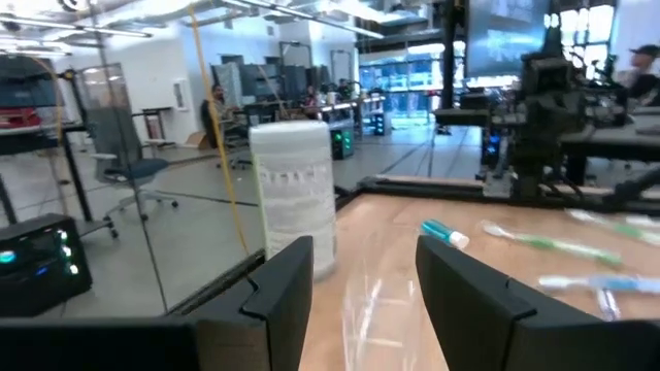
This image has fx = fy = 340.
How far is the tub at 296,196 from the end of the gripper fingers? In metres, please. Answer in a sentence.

The separation between the fingertips and the tub at 296,196 measures 0.320 metres.

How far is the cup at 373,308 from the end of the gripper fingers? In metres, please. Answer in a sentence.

The separation between the fingertips and the cup at 373,308 measures 0.316 metres.

